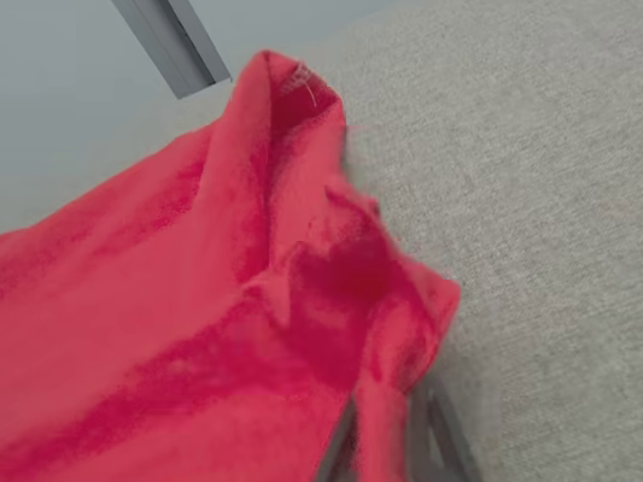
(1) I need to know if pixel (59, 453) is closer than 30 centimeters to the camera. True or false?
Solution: true
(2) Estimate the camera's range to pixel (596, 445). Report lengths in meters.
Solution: approx. 0.105 meters
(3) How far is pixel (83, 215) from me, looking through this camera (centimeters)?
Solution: approx. 24.5 centimeters
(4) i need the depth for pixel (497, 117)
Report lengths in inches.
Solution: approx. 7.8 inches
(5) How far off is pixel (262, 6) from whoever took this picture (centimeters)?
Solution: approx. 65.5 centimeters
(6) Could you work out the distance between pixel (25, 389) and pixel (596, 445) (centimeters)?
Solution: approx. 15.8 centimeters
